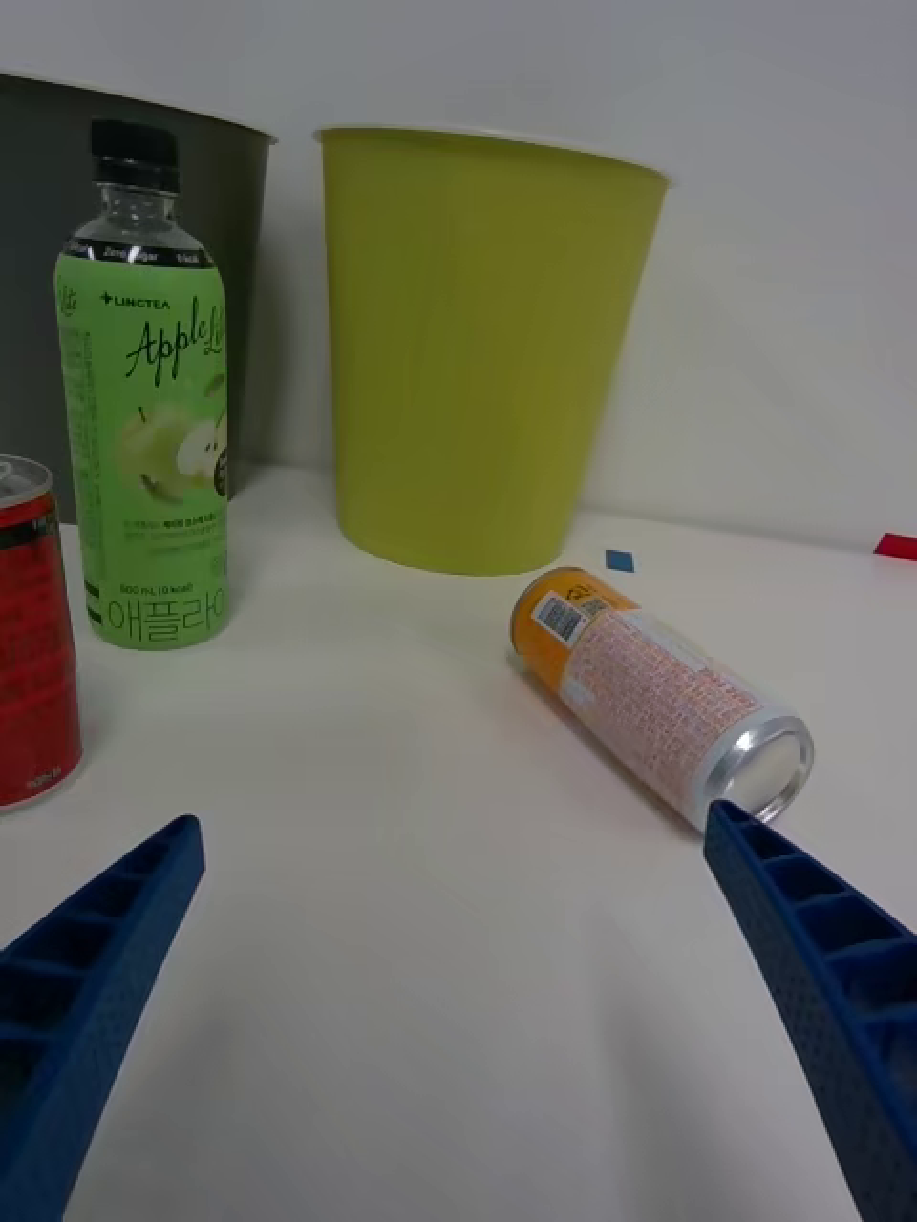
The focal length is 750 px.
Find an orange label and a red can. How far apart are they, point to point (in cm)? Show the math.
Orange label: pixel (545, 625), depth ≈ 32.9 cm
Red can: pixel (39, 715), depth ≈ 23.4 cm
Difference in the image plane ≈ 17.2 cm
Depth difference = 32.9 − 23.4 = 9.5 cm
Distance = √(difference in the image plane² + depth difference²) = √(17.2² + 9.5²) = 19.6 cm
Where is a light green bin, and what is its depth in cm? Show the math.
Position in the image: (478, 329)
Edge pixels: (460, 572), (496, 138)
Size in pixels = √((496 − 460)² + (572 − 138)²) = 435 px
Actual size ≈ 22.8 cm
Distance from the camera = focal length × actual size / size in pixels = 750 × 22.8 / 435 = 39.3 cm
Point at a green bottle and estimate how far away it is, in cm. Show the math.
Position in the image: (142, 319)
Edge pixels: (129, 124), (163, 648)
Size in pixels = √((163 − 129)² + (648 − 124)²) = 525 px
Actual size ≈ 20.4 cm
Distance from the camera = focal length × actual size / size in pixels = 750 × 20.4 / 525 = 29.1 cm
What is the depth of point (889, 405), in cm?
54.8
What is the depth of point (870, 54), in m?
0.450
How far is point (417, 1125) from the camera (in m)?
0.172
